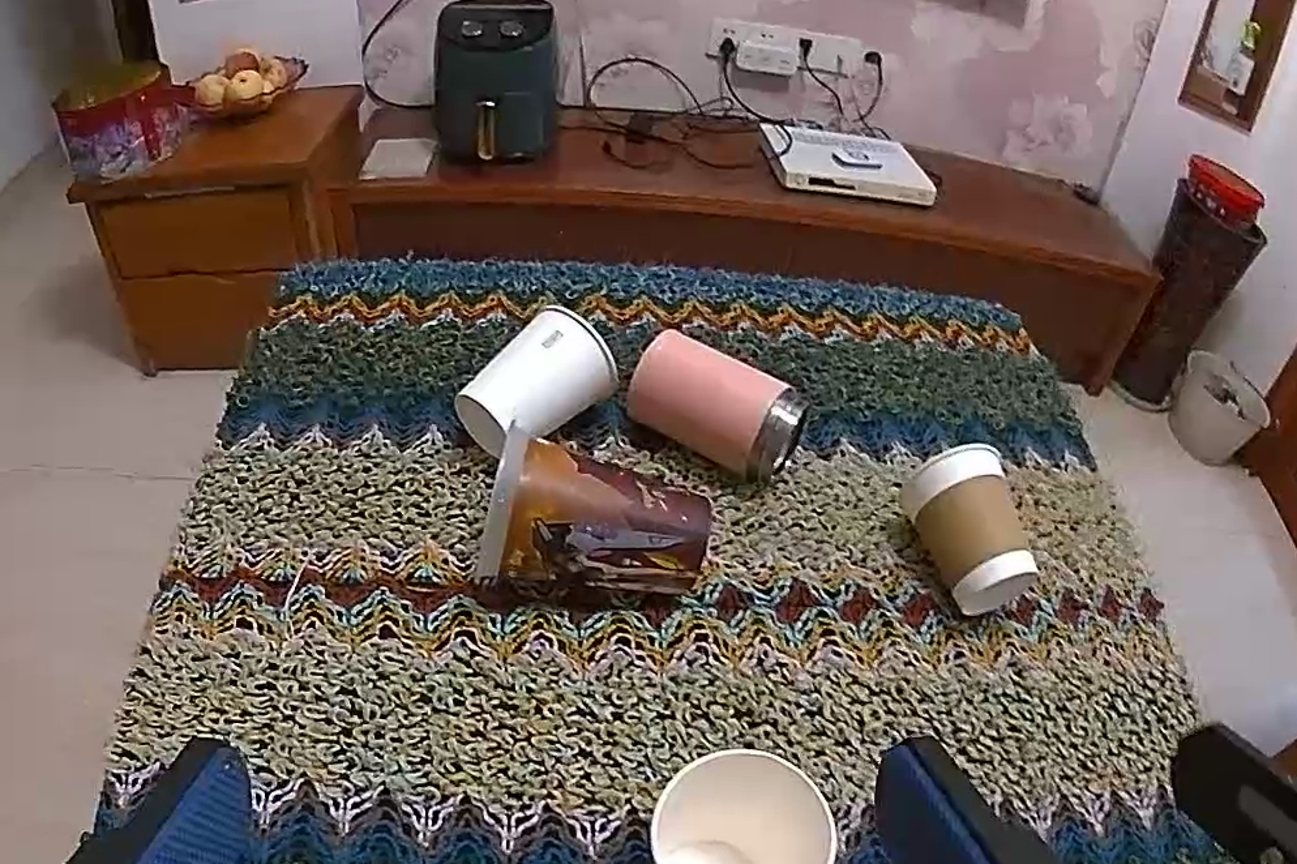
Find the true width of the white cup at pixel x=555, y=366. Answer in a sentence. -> The width across the white cup at pixel x=555, y=366 works out to 6.1 cm.
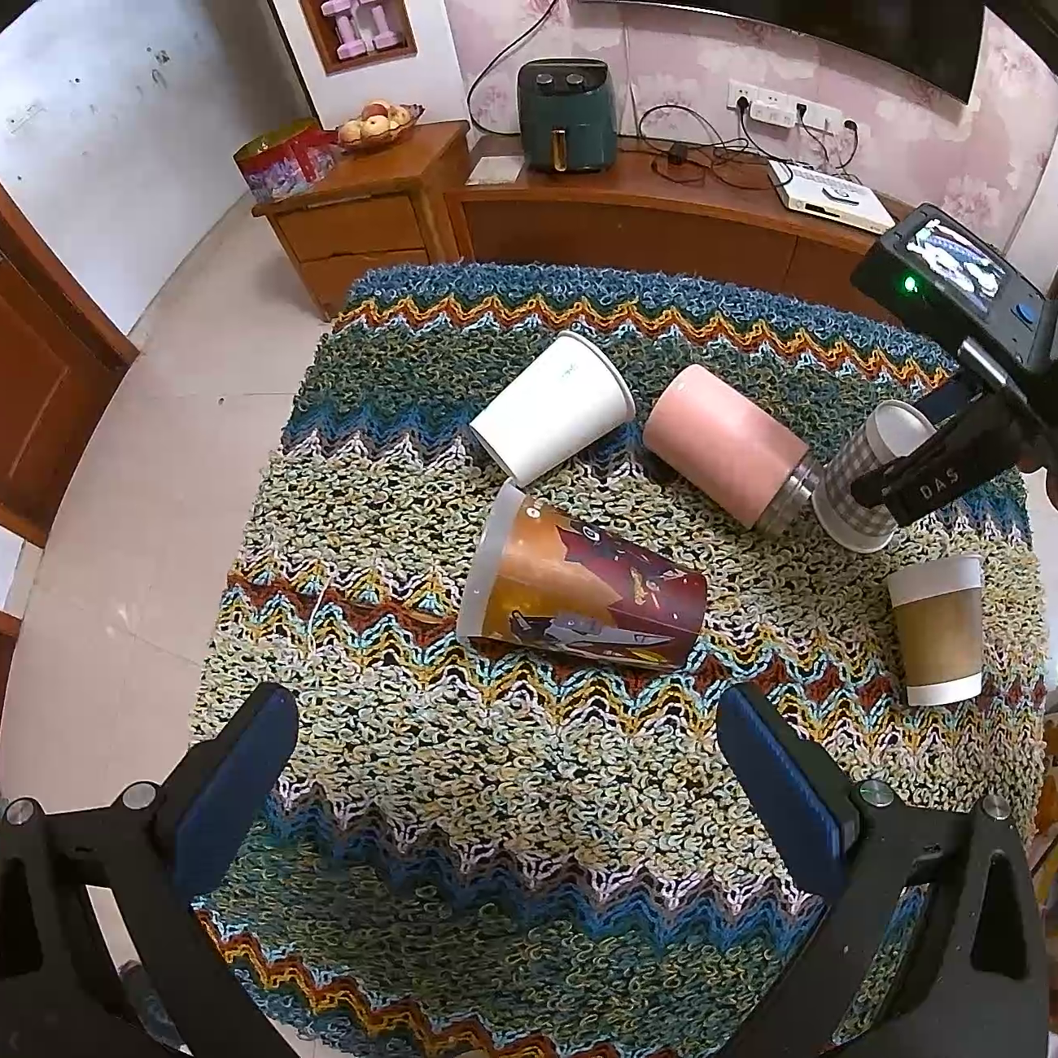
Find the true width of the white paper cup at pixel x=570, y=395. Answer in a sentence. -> The width across the white paper cup at pixel x=570, y=395 works out to 5.9 cm.
